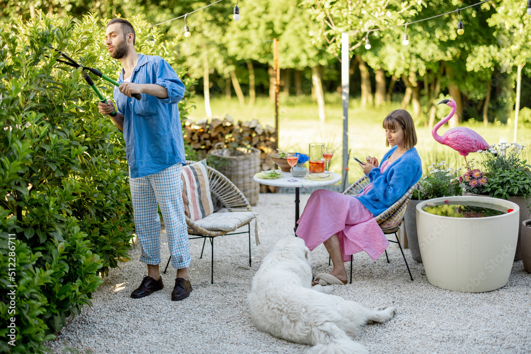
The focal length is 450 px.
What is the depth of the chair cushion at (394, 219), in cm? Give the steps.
Endpoints: (381, 229), (405, 210)
Physical size ≈ 23.2 cm
Size in the image = √((405 - 381)² + (229 - 210)²) = 31 px
Depth = focal length × physical size / size in the image = 450 × 23.2 / 31 = 336.8 cm
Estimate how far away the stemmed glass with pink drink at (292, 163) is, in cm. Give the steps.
Endpoints: (292, 154), (292, 182)
Physical size ≈ 21.4 cm
Size in the image = 182 - 154 = 28 px
Depth = focal length × physical size / size in the image = 450 × 21.4 / 28 = 343.9 cm
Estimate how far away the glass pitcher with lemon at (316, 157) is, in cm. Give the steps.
Endpoints: (316, 142), (316, 173)
Physical size ≈ 25.5 cm
Size in the image = 173 - 142 = 31 px
Depth = focal length × physical size / size in the image = 450 × 25.5 / 31 = 370.2 cm
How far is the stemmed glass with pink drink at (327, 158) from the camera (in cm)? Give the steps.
Endpoints: (332, 149), (327, 173)
Physical size ≈ 20.5 cm
Size in the image = √((332 - 327)² + (173 - 149)²) = 25 px
Depth = focal length × physical size / size in the image = 450 × 20.5 / 25 = 369.0 cm
